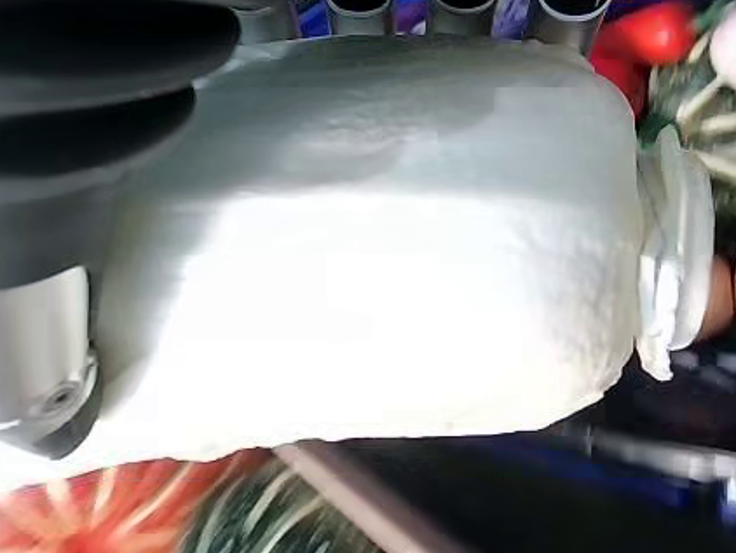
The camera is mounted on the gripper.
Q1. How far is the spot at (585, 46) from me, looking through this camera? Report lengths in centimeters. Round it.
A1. 12 cm.

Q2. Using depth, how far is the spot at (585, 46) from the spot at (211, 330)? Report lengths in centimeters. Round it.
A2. 10 cm.

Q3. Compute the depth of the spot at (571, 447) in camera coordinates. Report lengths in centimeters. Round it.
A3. 33 cm.

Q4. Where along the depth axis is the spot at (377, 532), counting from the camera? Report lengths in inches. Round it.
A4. 12 in.

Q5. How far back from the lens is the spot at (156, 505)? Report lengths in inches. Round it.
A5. 16 in.

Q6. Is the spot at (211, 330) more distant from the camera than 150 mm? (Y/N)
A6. N.

